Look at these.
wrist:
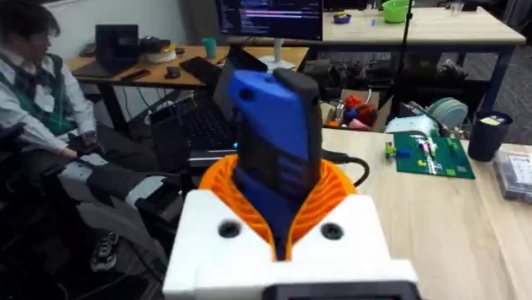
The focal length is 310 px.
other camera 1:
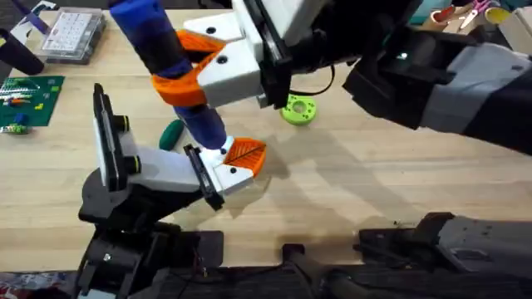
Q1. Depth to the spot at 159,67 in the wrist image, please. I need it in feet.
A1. approx. 5.7 ft

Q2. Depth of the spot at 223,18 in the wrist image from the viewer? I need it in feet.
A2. approx. 5.3 ft

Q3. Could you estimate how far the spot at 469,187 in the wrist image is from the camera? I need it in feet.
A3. approx. 2.1 ft

